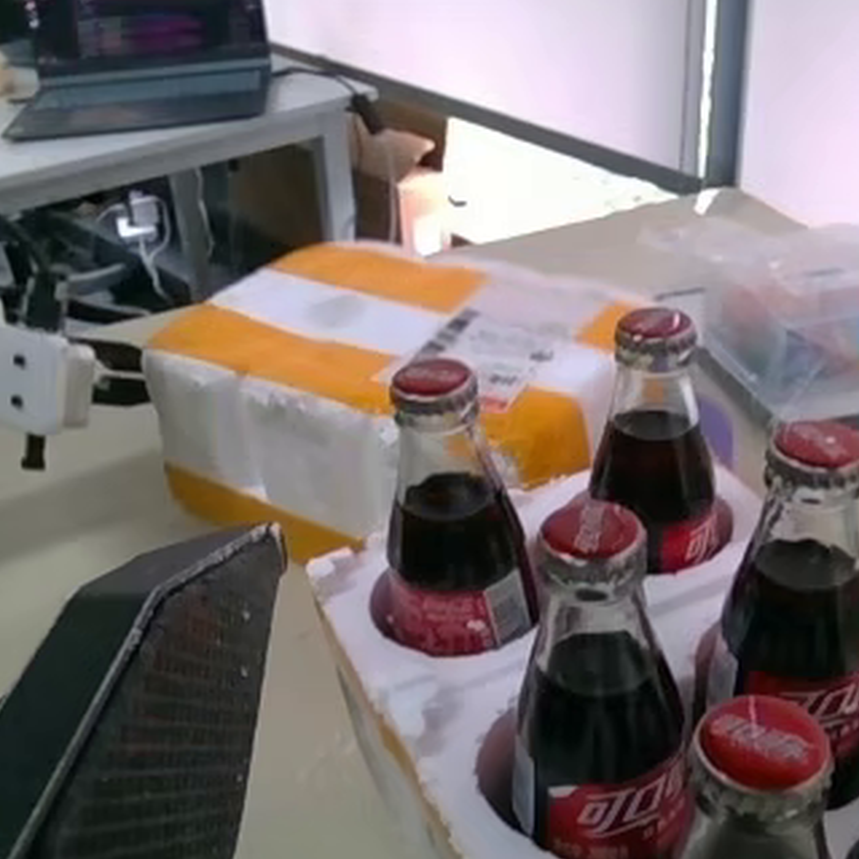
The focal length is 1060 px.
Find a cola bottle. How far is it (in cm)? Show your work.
Position in the image: (653, 465)
Opposite edges: (624, 318), (674, 570)
Size in pixels = √((674 − 624)² + (570 − 318)²) = 257 px
Actual size ≈ 9.6 cm
Distance from the camera = focal length × actual size / size in pixels = 1060 × 9.6 / 257 = 39.6 cm
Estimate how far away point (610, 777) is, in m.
0.291
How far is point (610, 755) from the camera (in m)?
0.289
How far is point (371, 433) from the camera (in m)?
0.479
